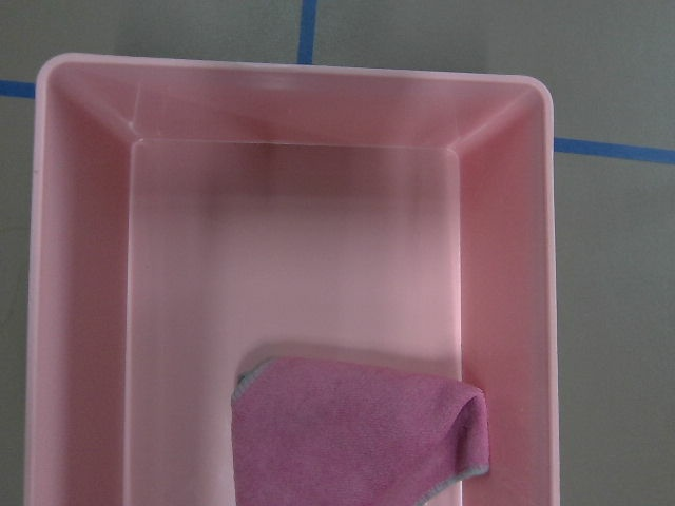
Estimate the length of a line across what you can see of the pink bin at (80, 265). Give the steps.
Actual span ~ 24.7 cm
Edges: (31, 280), (554, 280)
Span in the image = 554 - 31 = 523 px
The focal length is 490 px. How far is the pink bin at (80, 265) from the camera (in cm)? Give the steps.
Distance = focal length * actual span / span in the image = 490 * 24.7 / 523 = 23.1 cm
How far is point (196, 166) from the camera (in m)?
0.323
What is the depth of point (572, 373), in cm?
34.9
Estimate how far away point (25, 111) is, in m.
0.315
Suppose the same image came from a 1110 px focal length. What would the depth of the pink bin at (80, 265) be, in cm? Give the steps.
Distance = focal length * actual span / span in the image = 1110 * 24.7 / 523 = 52.4 cm
